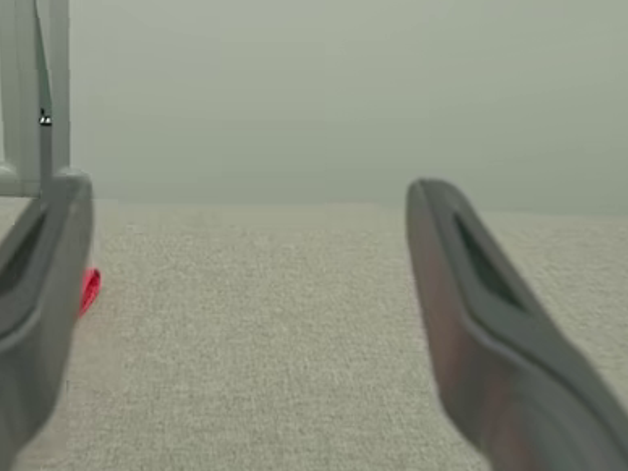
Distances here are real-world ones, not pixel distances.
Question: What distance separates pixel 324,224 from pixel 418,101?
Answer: 322 millimeters.

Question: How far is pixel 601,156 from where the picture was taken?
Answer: 808 millimeters.

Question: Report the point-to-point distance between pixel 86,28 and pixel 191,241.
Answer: 347 millimeters.

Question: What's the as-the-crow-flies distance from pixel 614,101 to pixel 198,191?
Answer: 408 millimeters.

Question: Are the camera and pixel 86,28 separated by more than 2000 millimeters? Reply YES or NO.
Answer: NO.

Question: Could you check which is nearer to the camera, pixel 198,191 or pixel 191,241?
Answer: Pixel 191,241.

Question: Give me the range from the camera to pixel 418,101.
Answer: 760 millimeters.

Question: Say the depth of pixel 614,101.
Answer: 782 millimeters.

